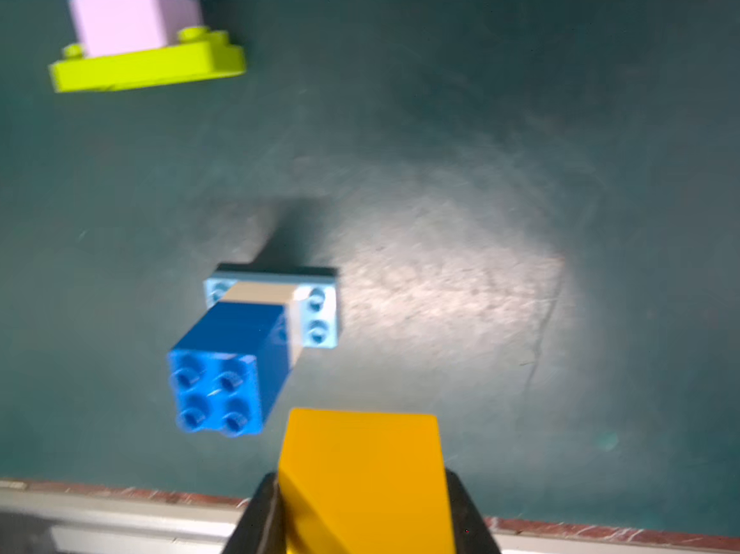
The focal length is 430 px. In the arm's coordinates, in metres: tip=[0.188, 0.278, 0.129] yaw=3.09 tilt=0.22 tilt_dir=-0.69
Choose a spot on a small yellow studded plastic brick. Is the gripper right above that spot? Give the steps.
Small yellow studded plastic brick: at (366, 510)
Where the gripper would land: (352, 501)
Offset right in the picture ≈ 0.004 m
Offset up in the picture ≈ 0.011 m (measured parallel to the ground, though from here the point appears below the landing spot)
Picture right, in the arm's axes = (cos(yaw), sin(yaw)) = (cos(3.09), sin(3.09)) = (-0.999, 0.052)
Picture up, in the arm's axes = (-sin(yaw), cos(yaw)) = (-0.052, -0.999)
Move = offset right × picture right + offset up × picture up = 0.004 × (-0.999, 0.052) + 0.011 × (-0.052, -0.999) = (-0.005, -0.011) m
New position = tip + move = (0.188, 0.278) + (-0.005, -0.011) = (0.183, 0.267) m
Length of the move = √((-0.005)² + (-0.011)²) = 0.012 m
Lined up (within 0.02 m)? 0.012 < 0.02, so yes
